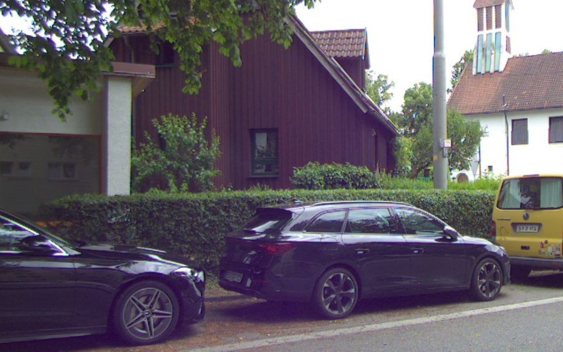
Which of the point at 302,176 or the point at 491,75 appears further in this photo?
the point at 491,75

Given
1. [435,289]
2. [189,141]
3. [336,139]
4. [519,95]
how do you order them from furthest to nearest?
[519,95] > [336,139] > [189,141] > [435,289]

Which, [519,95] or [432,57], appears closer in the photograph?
[432,57]

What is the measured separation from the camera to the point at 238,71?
60.5 feet

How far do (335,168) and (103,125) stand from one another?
19.7 feet

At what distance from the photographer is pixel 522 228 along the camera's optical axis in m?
10.6

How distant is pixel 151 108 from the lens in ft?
58.1

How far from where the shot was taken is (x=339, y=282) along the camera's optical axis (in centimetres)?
767

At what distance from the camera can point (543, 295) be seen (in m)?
8.82

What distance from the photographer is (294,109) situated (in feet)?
59.0

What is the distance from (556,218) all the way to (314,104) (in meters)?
8.97

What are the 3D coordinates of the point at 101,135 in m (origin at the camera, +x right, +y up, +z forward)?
(-3.92, 0.85, 14.12)

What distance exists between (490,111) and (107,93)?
46.7 meters

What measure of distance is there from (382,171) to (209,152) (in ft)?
24.4

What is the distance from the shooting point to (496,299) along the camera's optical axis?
866 cm

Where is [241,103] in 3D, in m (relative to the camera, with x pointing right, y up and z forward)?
(-1.14, 2.04, 18.39)

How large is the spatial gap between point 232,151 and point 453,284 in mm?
10641

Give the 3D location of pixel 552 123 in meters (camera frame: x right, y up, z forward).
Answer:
(23.45, 4.37, 51.49)

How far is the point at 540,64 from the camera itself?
2183 inches

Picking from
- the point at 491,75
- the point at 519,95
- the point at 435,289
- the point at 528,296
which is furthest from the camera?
the point at 491,75

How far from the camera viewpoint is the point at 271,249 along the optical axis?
24.7ft

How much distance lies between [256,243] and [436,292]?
332 centimetres
